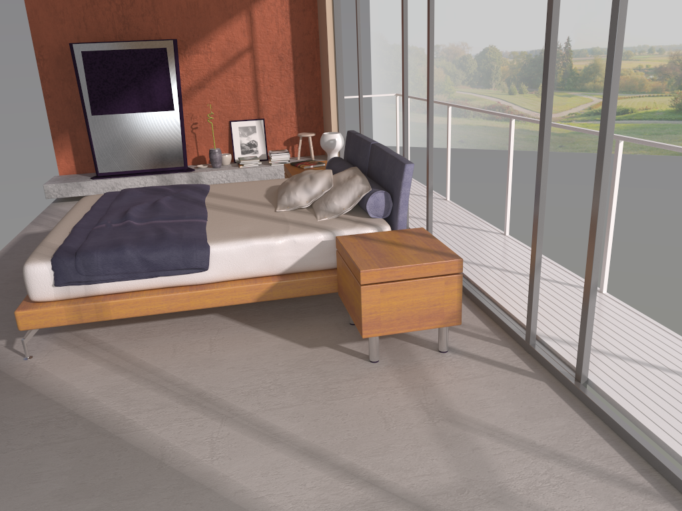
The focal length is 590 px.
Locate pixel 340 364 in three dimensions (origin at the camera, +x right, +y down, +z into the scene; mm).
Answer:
(-5, 602, 3244)

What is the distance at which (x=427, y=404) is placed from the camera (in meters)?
2.85

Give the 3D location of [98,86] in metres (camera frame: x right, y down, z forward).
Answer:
(-2.88, -2.01, 7.00)

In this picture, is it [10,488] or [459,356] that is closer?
[10,488]

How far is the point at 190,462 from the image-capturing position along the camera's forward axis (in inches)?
98.9

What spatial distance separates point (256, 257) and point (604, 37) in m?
21.0

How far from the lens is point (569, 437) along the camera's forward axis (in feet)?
8.41

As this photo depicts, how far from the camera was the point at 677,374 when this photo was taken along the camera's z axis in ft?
9.39

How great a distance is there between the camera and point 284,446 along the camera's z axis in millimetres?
2588

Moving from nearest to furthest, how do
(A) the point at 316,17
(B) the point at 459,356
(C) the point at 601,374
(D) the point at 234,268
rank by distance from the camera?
(C) the point at 601,374 < (B) the point at 459,356 < (D) the point at 234,268 < (A) the point at 316,17

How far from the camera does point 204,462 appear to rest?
8.25ft

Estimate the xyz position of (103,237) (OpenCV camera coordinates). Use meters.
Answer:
(-1.48, -0.11, 3.67)

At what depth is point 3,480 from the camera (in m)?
2.46

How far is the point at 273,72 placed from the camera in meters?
7.77

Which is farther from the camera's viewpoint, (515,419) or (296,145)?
(296,145)

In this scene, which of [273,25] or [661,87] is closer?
[273,25]

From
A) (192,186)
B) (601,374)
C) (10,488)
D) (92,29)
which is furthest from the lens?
(92,29)

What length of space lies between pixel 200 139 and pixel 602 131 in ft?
20.3

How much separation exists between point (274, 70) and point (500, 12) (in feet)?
55.7

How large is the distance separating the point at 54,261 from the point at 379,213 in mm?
1991

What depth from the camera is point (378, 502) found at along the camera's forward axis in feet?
7.36

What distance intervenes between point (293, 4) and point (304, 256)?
505 cm

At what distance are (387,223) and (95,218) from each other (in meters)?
2.07
